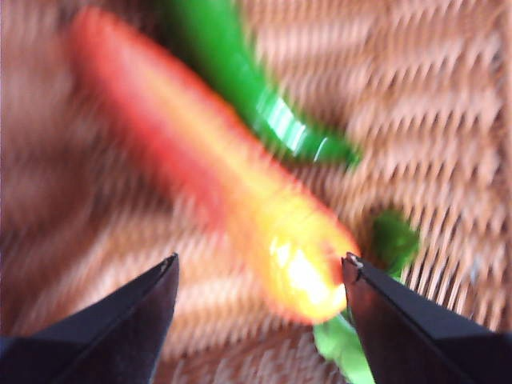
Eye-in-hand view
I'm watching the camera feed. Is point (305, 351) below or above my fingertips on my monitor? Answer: Below.
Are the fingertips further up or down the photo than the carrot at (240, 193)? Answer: Down.
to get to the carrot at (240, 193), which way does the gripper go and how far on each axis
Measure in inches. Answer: 0.4 inches left, 0.9 inches up and 0.8 inches forward.
